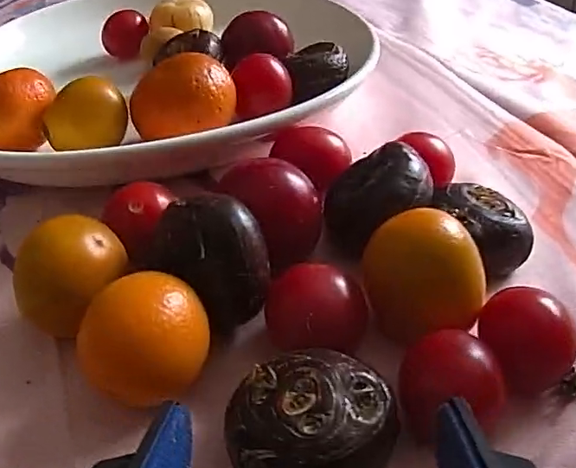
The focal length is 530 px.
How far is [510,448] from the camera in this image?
0.402ft

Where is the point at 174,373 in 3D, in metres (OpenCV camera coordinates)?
(-0.028, 0.034, 0.127)

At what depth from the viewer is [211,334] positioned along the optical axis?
16.0 cm

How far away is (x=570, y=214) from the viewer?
20.9cm

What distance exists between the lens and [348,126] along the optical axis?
0.266 meters

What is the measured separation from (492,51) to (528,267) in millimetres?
245

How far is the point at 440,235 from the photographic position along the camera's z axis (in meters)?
0.145

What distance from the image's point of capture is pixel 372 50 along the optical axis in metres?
0.258

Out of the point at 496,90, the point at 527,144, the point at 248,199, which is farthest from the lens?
the point at 496,90

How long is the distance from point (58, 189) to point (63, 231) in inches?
3.29

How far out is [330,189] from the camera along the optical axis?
7.33 inches

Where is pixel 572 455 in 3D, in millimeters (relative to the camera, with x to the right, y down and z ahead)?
(75, 57, 117)

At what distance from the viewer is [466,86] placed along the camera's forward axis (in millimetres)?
306

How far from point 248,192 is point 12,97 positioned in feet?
0.401

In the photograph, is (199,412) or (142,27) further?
(142,27)

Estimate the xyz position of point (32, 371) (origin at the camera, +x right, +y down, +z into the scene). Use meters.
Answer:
(-0.081, 0.041, 0.149)

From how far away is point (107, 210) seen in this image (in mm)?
174

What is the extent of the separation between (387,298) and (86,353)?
0.270 feet

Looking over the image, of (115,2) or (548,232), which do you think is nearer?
(548,232)

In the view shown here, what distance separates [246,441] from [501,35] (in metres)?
0.402

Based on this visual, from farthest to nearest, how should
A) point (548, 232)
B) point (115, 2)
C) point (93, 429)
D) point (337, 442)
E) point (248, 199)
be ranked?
point (115, 2)
point (548, 232)
point (248, 199)
point (93, 429)
point (337, 442)

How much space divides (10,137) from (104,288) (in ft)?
0.377

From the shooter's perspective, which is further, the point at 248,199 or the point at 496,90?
the point at 496,90
